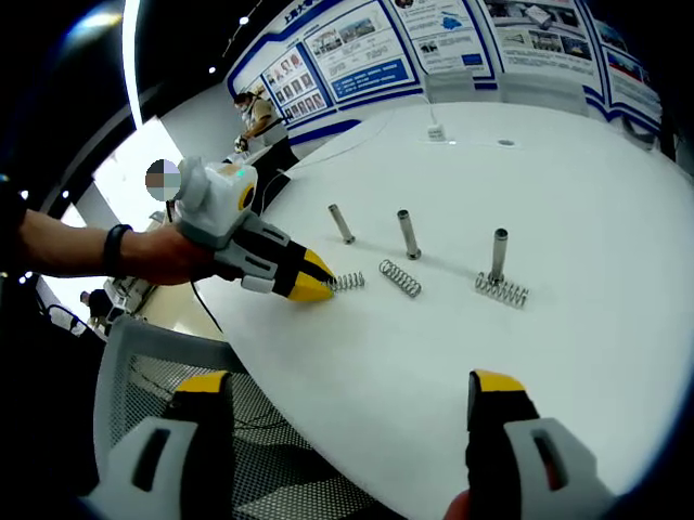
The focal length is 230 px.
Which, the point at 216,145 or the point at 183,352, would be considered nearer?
the point at 183,352

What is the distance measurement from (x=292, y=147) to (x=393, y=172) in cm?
390.2

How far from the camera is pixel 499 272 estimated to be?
0.18 meters

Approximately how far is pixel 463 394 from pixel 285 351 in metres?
0.18

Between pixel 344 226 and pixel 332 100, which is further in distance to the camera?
pixel 332 100

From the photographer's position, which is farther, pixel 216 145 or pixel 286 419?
pixel 216 145

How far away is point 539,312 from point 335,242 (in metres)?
0.27

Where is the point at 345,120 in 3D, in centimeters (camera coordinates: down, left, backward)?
(-192.0, 7.8, -252.8)

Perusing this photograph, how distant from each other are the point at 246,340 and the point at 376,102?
269.6 centimetres

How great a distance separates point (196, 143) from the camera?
308.8cm

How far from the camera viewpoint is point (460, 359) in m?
0.16

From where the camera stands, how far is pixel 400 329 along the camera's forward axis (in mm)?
197

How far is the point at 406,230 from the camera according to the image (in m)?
0.22

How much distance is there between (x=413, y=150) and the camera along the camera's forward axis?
1.537 feet

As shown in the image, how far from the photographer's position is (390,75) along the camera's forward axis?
1.69 m

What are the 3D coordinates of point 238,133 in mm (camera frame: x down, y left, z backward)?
(-2701, 2276, -3593)

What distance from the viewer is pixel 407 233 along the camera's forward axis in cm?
22.5

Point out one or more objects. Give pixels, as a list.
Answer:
- mesh chair (183, 348)
